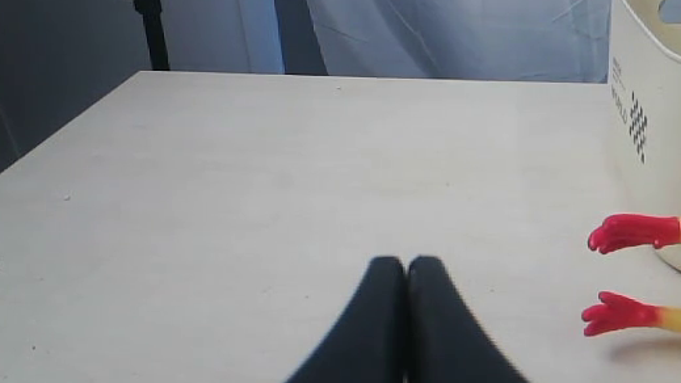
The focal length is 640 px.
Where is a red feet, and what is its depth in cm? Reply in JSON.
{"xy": [617, 312], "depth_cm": 34.5}
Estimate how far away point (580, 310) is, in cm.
38.8
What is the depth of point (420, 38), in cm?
92.3
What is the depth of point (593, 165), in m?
0.529
